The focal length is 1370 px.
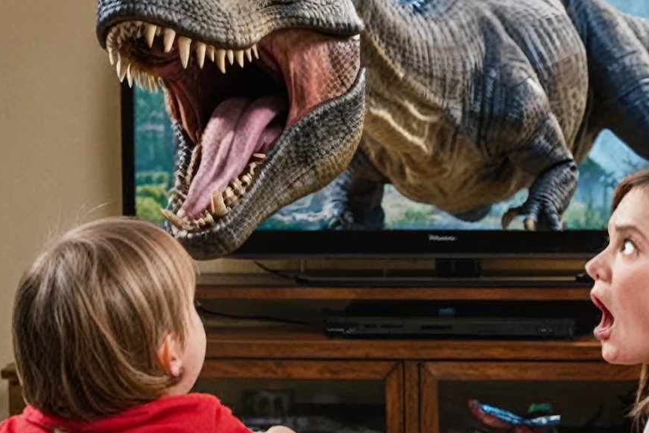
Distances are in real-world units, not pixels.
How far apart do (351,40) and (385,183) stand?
1.29m

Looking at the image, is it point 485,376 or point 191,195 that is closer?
point 191,195

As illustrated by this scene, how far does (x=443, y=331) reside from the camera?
3.46 meters

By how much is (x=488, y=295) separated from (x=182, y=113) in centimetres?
137

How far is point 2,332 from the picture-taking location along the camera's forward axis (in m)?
4.09

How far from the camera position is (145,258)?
1.28 meters

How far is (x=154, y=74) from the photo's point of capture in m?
2.23

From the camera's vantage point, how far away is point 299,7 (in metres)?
2.17

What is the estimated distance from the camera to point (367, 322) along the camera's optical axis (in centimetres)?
348

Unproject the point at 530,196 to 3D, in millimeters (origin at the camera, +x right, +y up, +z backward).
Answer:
(524, 51, -3475)

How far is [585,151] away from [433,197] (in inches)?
16.3

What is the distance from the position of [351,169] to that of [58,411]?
2332 millimetres

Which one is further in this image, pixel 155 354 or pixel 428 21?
pixel 428 21

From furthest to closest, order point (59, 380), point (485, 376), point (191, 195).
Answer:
point (485, 376) > point (191, 195) > point (59, 380)

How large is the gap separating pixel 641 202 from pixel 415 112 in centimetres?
134

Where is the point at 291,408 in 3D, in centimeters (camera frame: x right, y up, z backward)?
(-9, -51, -364)

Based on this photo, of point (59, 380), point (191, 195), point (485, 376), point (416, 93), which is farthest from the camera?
point (485, 376)

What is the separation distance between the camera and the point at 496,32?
325cm

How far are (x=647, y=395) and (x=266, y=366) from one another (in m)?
1.69

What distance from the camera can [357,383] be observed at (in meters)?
3.59

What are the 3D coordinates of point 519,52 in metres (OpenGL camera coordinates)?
(0.47, 0.40, -3.29)

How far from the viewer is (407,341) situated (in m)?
3.44

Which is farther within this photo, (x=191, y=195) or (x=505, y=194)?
(x=505, y=194)
